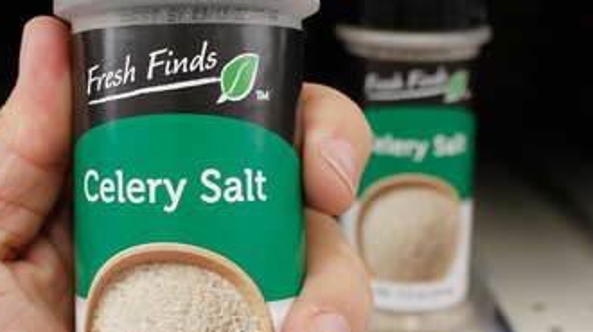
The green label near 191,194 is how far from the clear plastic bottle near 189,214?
0.005 meters
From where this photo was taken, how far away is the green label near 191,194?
0.312 meters
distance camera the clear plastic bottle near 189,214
0.312 meters
